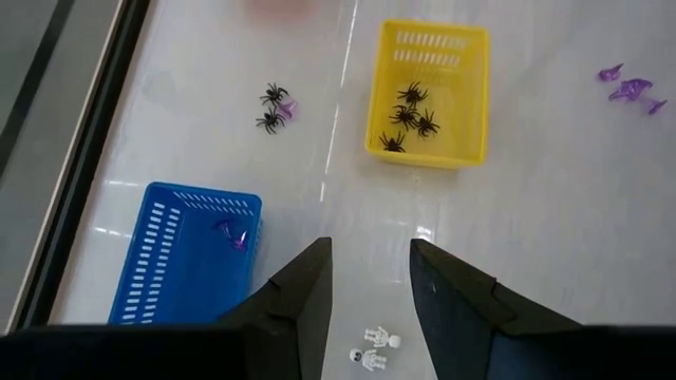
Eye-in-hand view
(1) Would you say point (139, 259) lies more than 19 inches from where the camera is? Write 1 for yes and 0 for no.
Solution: 0
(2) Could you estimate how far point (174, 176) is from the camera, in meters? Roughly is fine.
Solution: 0.39 meters
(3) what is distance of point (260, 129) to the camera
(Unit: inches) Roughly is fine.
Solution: 16 inches
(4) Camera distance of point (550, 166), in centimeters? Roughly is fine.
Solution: 37 centimeters
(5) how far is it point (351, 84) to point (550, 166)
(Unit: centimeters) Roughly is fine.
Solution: 24 centimeters
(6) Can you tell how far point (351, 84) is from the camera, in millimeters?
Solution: 405 millimeters
